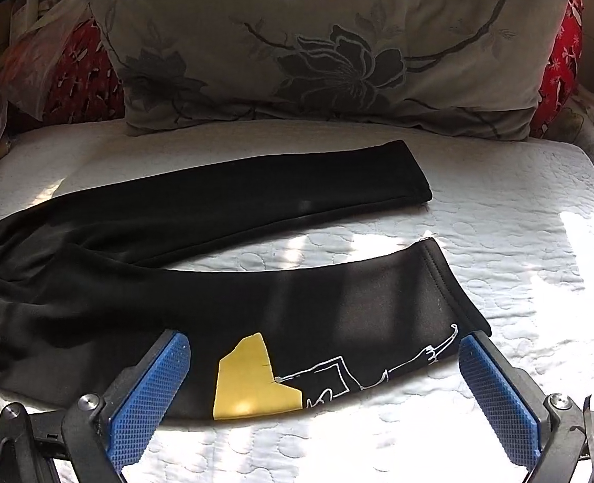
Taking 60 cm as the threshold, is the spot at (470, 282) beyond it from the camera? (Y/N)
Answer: N
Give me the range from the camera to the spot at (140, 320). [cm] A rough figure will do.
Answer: About 23 cm
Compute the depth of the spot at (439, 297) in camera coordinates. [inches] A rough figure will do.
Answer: About 9 in
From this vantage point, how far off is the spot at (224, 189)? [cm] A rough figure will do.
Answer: About 31 cm
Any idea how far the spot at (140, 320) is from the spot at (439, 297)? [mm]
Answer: About 236 mm
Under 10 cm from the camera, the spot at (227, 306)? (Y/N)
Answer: N
